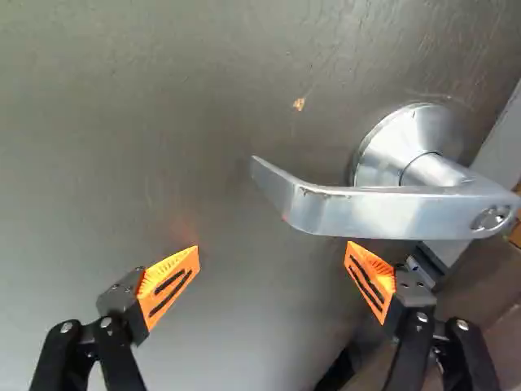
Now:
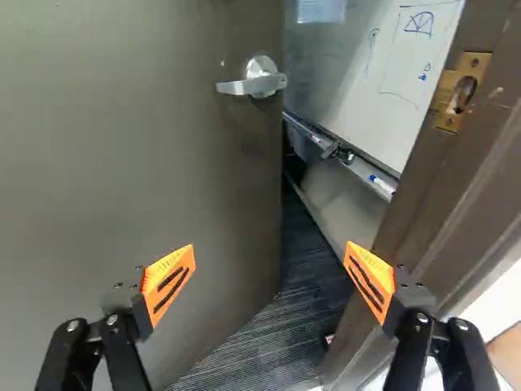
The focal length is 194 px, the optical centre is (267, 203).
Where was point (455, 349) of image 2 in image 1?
on the gripper
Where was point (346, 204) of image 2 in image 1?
hidden
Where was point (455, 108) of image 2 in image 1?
out of view
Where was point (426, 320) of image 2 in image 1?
on the gripper
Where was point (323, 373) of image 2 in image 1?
out of view
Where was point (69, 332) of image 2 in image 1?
on the gripper
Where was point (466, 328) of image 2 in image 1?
on the gripper
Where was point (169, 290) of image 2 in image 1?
on the gripper
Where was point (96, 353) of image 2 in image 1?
on the gripper
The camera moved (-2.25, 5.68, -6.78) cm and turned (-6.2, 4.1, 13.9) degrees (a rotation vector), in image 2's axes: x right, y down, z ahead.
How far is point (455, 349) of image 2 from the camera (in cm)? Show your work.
Same point in image 1: it moves with the camera, so can't triangulate
Depth ≈ 9.2 cm
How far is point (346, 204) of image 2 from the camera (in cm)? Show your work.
Same point in image 1: hidden, so can't triangulate
Depth ≈ 114.9 cm
